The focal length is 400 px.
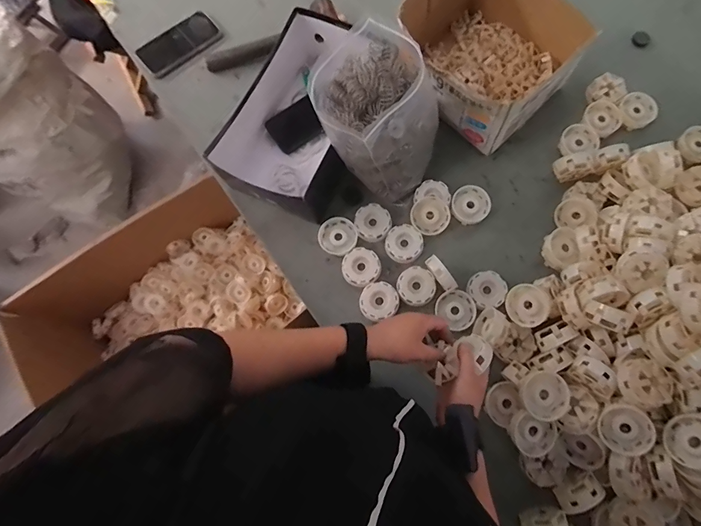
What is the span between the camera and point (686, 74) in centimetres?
87.0

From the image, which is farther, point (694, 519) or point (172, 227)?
point (172, 227)

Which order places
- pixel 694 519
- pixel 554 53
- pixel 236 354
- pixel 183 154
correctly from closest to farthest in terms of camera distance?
pixel 236 354, pixel 694 519, pixel 554 53, pixel 183 154

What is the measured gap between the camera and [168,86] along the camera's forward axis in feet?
2.811

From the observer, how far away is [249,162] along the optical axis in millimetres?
766

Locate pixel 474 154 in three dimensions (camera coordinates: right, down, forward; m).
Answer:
(0.249, -0.213, 0.759)

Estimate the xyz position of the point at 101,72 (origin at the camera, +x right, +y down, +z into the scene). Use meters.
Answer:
(-0.994, -0.774, 1.739)

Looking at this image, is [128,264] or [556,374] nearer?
[556,374]

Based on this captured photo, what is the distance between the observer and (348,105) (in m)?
0.576

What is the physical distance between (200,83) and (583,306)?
0.855m

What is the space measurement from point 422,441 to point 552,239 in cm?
40.9

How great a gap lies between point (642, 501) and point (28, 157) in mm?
1742

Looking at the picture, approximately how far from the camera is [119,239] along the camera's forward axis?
3.846 ft

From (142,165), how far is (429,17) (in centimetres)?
127.8

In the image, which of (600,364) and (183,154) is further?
(183,154)

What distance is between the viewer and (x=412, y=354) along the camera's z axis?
488mm

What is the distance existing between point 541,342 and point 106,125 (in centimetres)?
151.7

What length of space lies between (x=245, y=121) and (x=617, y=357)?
72.1 centimetres

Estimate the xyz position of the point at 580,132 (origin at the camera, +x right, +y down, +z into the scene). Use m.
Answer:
(0.441, -0.250, 0.710)

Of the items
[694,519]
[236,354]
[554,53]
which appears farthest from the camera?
[554,53]

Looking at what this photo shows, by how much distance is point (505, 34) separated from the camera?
752 millimetres

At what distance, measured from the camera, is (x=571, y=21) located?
655 mm

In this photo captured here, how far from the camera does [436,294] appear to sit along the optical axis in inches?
26.53
